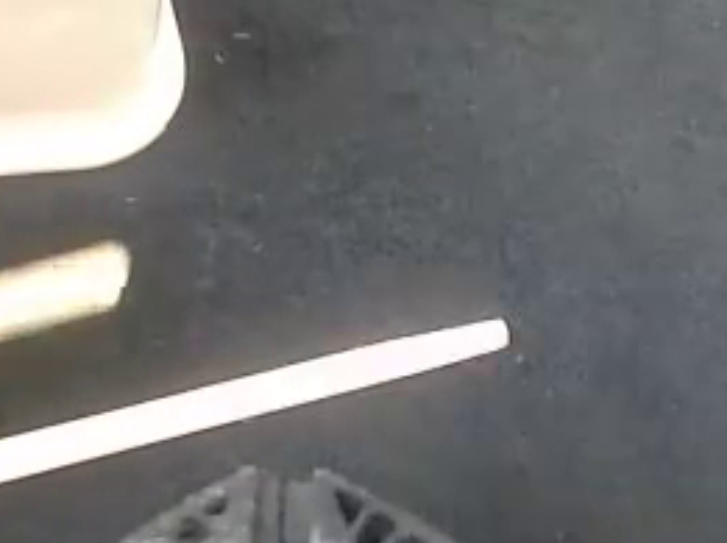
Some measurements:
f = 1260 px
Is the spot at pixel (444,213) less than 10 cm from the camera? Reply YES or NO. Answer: NO
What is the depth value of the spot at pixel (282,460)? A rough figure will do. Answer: 18 cm
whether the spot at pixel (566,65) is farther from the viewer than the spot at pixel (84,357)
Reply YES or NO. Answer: YES
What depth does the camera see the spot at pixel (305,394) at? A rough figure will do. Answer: 18 cm
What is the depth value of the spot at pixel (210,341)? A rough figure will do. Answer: 18 cm
